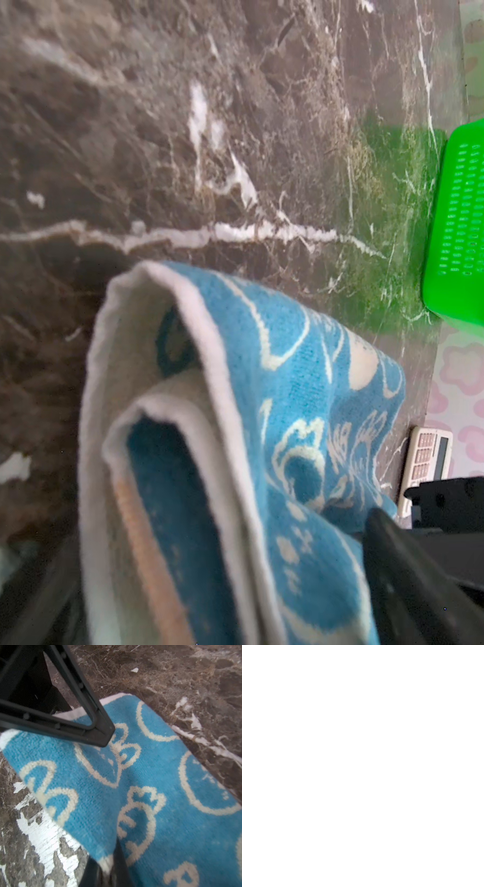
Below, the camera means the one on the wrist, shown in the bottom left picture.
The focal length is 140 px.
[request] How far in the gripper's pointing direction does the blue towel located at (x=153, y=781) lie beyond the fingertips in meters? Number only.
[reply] 0.039
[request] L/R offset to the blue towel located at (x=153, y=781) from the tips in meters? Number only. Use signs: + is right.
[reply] 0.044
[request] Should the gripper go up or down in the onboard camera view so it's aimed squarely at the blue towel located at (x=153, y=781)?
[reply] up
